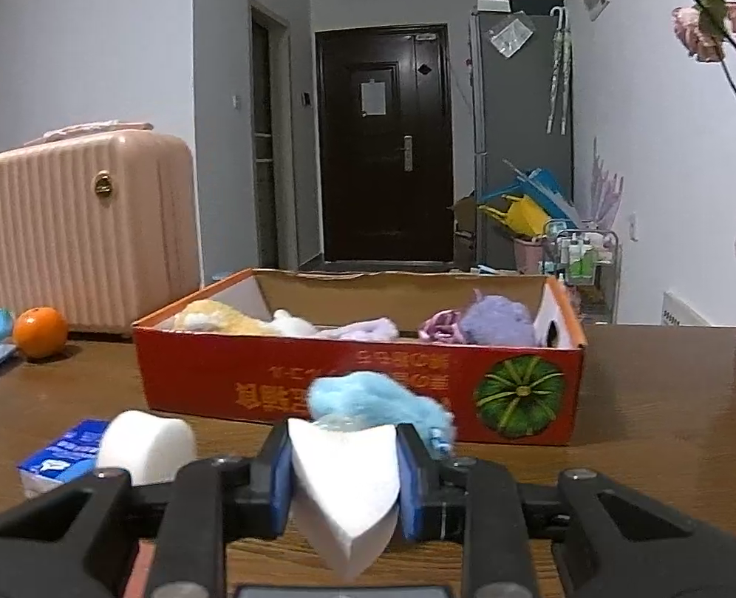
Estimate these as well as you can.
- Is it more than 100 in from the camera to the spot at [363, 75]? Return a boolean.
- true
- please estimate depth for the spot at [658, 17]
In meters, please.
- ~1.290 m
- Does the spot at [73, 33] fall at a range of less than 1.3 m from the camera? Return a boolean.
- false
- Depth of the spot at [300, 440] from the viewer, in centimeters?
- ~13.0 cm
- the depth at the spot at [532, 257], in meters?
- ~2.616 m
